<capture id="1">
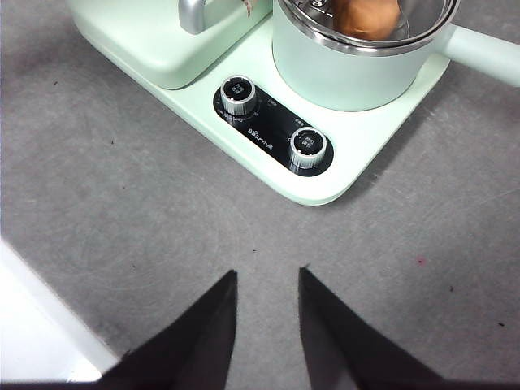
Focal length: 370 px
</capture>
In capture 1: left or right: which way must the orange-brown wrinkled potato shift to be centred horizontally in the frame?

left

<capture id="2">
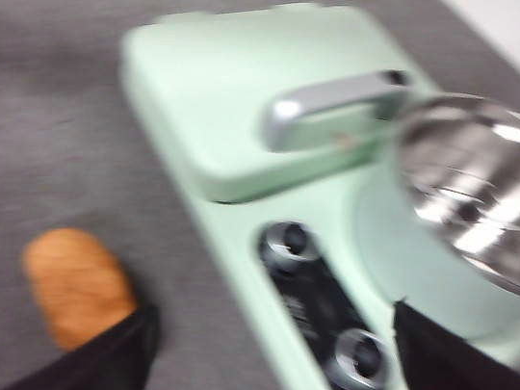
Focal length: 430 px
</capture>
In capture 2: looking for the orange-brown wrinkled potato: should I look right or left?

left

